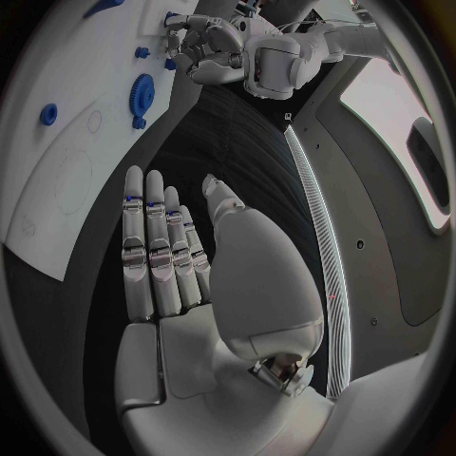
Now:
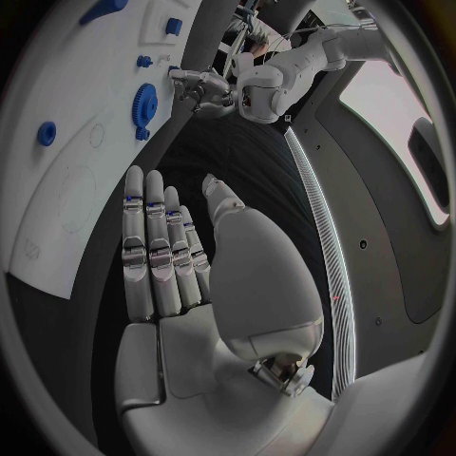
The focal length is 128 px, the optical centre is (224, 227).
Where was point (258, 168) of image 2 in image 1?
[257, 165]
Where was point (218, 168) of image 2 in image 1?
[216, 163]
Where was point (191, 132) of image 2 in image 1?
[190, 127]
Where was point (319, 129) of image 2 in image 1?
[319, 129]
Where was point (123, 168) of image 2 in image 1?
[119, 156]
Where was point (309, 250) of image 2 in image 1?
[306, 248]
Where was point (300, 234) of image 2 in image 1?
[298, 232]
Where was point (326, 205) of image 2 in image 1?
[324, 204]
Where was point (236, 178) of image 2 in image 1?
[234, 173]
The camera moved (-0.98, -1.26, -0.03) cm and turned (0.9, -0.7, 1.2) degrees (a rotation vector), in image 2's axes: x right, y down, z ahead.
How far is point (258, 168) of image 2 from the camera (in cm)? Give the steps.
Same point in image 1: (257, 165)
Lens distortion: too large to triangulate
Estimated depth: about 110.6 cm
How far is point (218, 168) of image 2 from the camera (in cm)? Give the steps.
Same point in image 1: (216, 163)
Lens distortion: too large to triangulate
Estimated depth: about 82.0 cm
